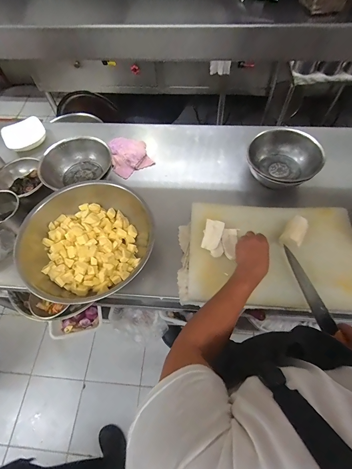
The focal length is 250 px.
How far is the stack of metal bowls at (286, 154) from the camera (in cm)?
82.8
